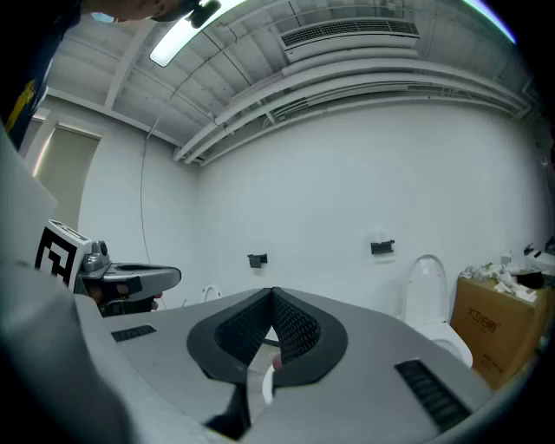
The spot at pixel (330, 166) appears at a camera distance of 1084 mm.
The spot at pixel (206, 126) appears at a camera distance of 1149 mm.
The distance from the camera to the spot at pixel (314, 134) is 1164 mm.
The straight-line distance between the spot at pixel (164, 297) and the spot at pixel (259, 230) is 1404 mm.
